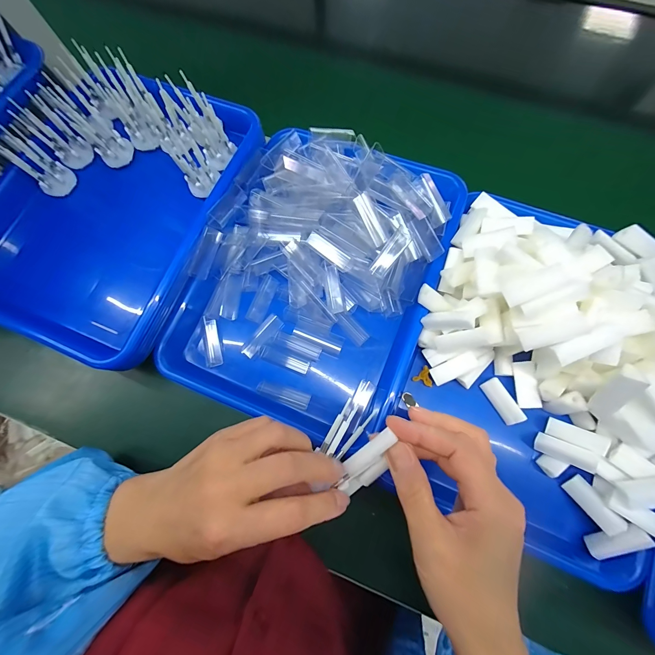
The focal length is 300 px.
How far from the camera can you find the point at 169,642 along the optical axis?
0.165m

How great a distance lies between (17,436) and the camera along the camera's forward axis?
70.3 centimetres

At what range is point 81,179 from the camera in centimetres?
36.9

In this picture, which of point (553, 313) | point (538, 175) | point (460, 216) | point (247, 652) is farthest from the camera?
point (538, 175)

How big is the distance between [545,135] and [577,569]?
116.4 cm

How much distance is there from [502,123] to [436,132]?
223mm

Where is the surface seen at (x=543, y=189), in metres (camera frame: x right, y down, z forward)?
(0.705, -0.449, 0.969)

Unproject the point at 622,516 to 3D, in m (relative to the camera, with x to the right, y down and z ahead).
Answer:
(0.250, 0.160, 0.252)

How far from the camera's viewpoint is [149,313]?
301mm

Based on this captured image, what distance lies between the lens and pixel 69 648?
0.148 m

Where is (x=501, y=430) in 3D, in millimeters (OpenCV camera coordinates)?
(176, 104, 301)

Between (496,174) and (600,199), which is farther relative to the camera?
(496,174)

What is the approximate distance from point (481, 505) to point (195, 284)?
32.0 centimetres

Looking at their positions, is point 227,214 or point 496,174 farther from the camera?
point 496,174

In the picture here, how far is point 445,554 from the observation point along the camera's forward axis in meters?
0.170

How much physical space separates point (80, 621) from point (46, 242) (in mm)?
420

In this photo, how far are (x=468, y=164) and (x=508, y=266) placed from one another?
1.094 metres

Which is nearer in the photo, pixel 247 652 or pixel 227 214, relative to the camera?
pixel 247 652

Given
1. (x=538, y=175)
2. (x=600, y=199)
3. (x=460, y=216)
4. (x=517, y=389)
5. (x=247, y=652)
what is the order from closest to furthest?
(x=247, y=652)
(x=517, y=389)
(x=460, y=216)
(x=600, y=199)
(x=538, y=175)

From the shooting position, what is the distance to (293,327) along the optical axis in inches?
13.07

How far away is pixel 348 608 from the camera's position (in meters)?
0.264

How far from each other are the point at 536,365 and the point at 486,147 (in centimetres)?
109.2

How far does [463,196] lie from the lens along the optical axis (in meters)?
0.334
